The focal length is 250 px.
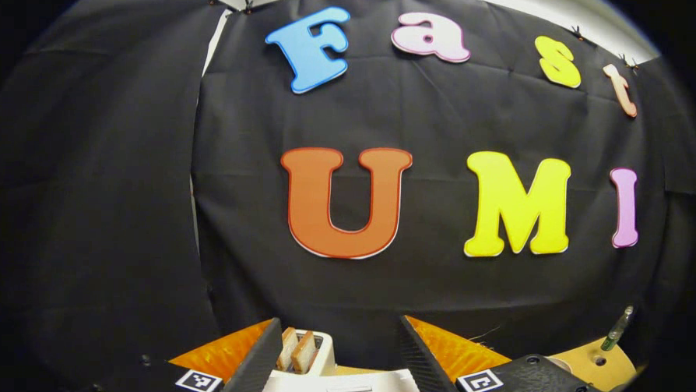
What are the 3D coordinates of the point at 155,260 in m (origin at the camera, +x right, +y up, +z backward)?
(-0.464, -0.164, -0.444)

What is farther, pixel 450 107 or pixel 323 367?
pixel 450 107

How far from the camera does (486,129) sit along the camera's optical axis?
0.538 meters

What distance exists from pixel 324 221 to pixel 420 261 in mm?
252

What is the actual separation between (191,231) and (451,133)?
71.1 cm

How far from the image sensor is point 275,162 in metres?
0.601

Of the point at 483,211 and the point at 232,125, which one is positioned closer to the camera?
the point at 483,211

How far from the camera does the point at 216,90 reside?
0.596 meters

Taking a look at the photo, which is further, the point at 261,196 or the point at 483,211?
the point at 261,196

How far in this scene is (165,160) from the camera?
1.603 ft

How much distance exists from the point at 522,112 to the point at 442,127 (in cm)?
24.8

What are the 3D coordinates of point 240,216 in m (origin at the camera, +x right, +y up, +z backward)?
(-0.274, -0.055, -0.588)

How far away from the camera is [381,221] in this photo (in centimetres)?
56.5

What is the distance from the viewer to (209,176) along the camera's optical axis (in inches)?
22.97

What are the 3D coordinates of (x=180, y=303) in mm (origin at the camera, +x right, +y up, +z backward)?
(-438, -304, -477)

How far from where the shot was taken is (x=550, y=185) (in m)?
0.508

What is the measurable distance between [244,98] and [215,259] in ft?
1.683

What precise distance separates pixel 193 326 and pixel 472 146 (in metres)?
0.906

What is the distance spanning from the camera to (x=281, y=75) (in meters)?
0.611

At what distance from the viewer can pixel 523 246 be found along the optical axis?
0.513 meters

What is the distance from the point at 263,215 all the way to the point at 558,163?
81.5 centimetres
